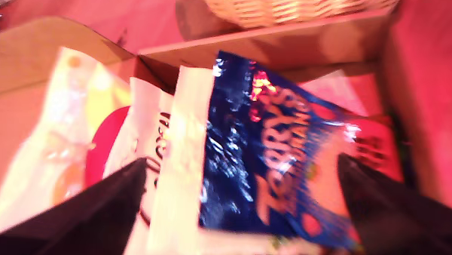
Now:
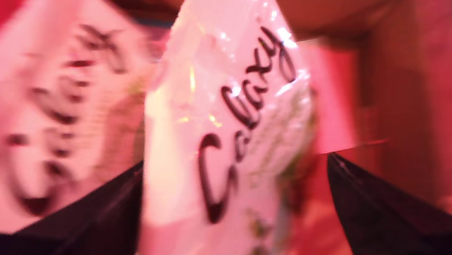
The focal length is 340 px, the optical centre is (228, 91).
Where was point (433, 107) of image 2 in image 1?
[422, 111]
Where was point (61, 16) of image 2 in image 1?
[149, 112]
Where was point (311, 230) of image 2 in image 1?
hidden
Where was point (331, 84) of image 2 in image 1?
[356, 104]
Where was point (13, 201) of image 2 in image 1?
[142, 221]
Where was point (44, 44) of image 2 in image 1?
[143, 131]
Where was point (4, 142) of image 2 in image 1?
hidden
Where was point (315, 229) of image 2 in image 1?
hidden
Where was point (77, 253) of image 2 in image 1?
on the gripper
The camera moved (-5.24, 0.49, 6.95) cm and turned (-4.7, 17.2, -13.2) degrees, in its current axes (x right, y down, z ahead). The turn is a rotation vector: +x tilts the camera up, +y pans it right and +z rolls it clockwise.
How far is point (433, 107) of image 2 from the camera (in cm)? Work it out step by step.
In image 1: (422, 111)
Lens distortion: small
With the camera's turn undone = (422, 111) rotated by (4.7, -17.2, 13.2) degrees = (298, 110)
Shift in x = 298 - 433 = -135 px
Pixels from centre = 298 - 228 = 70 px
Depth = (focal length × move right - pixels from centre × move ahead) / shift = (340 × (-5.24) - 70 × 6.95) / (-135) = (-1781.6 - 486.5) / (-135) = -2268.1 / (-135) = 16.8 cm
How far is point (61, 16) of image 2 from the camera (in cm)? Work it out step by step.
In image 1: (149, 112)
Lens distortion: small
With the camera's turn undone = (149, 112) rotated by (4.7, -17.2, 13.2) degrees = (31, 51)
Shift in y = 51 - 16 = 35 px
Pixels from centre = 51 - 91 = -40 px
Depth = (focal length × move down - pixels from centre × move ahead) / shift = (340 × 0.49 - (-40) × 6.95) / 35 = (166.6 - (-278)) / 35 = 444.6 / 35 = 12.7 cm
